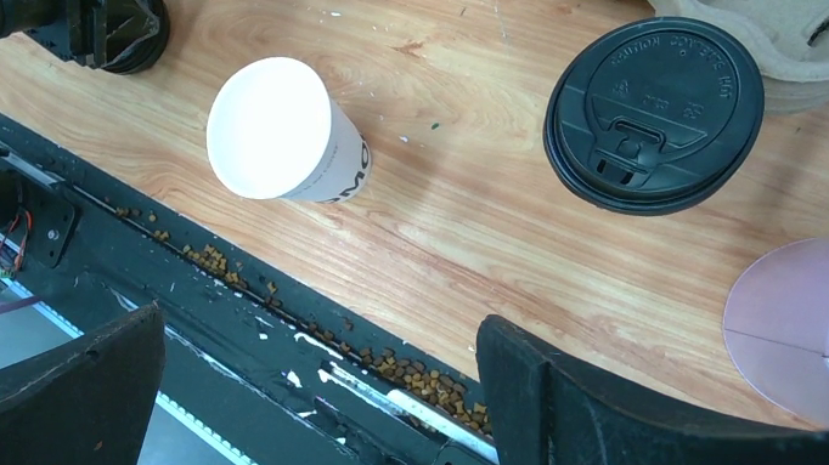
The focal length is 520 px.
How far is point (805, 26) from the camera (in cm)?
26.6
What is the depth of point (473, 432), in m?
0.374
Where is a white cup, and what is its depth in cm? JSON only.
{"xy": [289, 153], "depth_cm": 31.3}
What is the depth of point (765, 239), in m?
0.308
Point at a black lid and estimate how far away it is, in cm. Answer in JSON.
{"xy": [654, 114], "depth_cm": 23.1}
